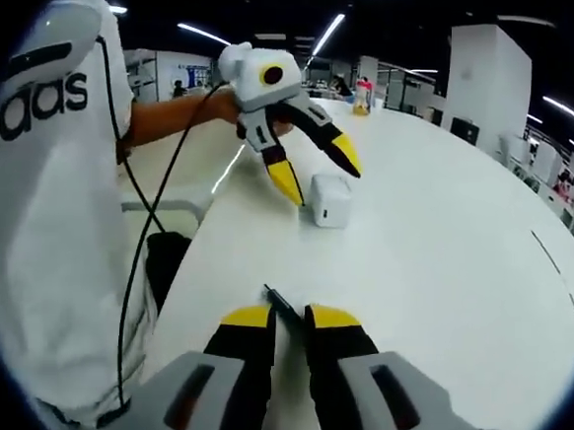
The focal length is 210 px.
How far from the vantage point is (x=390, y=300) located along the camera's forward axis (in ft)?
0.432

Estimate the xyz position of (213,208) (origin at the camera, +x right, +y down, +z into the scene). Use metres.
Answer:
(-0.081, -0.007, 0.219)

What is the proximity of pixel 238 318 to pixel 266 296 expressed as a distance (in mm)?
45

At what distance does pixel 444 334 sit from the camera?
0.100 m

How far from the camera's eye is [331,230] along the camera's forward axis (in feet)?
0.643

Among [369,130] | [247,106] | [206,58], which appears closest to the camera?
[247,106]

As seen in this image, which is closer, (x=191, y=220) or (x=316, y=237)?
(x=316, y=237)

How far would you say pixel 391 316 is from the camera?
0.121m

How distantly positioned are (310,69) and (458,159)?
644.9 cm

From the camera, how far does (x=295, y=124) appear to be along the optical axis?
0.799ft

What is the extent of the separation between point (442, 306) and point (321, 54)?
6.948 meters

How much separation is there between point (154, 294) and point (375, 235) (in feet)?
1.010

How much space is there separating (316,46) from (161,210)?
264.18 inches

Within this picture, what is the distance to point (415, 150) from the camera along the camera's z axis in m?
0.463

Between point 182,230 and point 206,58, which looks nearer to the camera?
point 182,230

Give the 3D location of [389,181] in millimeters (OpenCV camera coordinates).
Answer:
(157, -51, 290)

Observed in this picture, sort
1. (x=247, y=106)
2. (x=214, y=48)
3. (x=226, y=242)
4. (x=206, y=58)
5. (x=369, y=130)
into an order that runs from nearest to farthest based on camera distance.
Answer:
(x=226, y=242) → (x=247, y=106) → (x=369, y=130) → (x=214, y=48) → (x=206, y=58)

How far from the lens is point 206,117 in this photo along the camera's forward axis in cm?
28.7

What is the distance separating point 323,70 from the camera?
5.221 m

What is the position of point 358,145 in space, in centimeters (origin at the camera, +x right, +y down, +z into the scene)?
(16.1, -15.8, 43.3)

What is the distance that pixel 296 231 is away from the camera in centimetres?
19.4

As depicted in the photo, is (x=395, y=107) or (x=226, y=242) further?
(x=395, y=107)

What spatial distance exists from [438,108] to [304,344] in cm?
415.9
